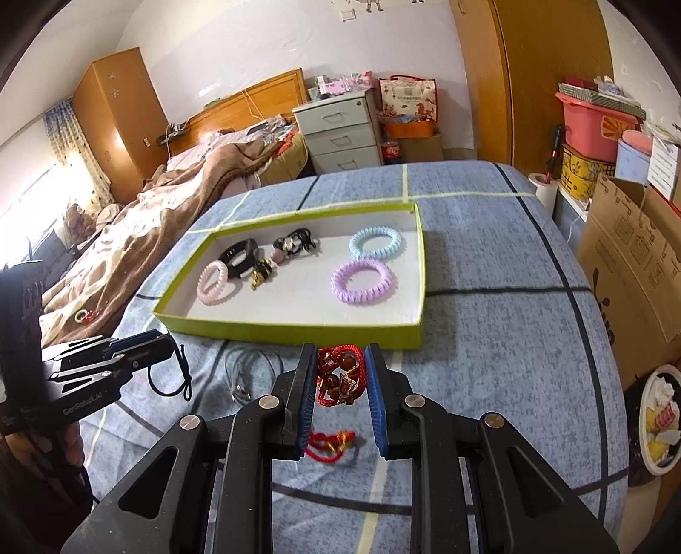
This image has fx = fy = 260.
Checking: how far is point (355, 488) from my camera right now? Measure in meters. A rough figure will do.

0.12

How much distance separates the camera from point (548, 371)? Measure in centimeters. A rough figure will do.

13

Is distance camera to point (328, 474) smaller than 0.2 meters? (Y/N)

Y

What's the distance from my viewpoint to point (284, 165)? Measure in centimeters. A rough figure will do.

117

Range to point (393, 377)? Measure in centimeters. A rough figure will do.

9

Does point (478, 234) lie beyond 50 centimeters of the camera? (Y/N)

N

